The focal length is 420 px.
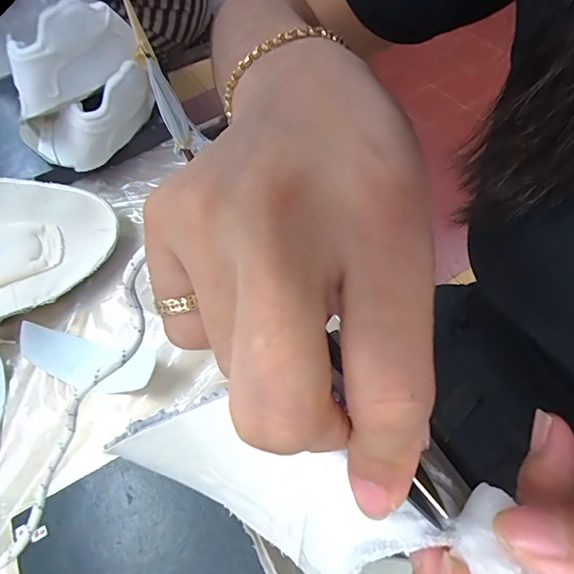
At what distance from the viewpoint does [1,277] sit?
1.498 feet

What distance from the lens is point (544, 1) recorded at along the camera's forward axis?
174 mm

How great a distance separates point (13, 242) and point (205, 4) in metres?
0.942

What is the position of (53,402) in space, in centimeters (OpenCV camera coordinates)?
(-21.6, 10.7, 39.4)

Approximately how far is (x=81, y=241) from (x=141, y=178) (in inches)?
4.50

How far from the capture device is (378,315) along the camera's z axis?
0.085 metres

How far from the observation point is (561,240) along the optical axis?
0.600 feet

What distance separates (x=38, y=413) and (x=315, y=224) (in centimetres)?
40.5

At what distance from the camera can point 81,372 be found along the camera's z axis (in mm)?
406

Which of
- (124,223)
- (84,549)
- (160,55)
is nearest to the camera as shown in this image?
(84,549)

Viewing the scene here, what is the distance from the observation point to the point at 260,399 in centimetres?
7.9

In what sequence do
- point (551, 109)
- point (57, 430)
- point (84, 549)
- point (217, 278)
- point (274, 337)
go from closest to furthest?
point (274, 337), point (217, 278), point (551, 109), point (84, 549), point (57, 430)

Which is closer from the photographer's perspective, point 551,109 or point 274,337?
point 274,337

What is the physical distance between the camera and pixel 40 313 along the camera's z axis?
432 millimetres

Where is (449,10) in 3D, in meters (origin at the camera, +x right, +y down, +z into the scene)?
(0.090, -0.153, 0.233)

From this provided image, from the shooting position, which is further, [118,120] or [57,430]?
[118,120]

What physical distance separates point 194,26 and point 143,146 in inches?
29.01

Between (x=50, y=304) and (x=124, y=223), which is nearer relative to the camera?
(x=50, y=304)

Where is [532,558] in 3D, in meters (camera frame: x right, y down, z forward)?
(0.057, 0.063, 0.099)

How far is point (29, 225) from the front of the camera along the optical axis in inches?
18.90

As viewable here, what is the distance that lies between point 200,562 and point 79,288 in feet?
0.947

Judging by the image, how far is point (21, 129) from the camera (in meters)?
0.565

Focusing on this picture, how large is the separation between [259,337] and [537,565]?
84mm
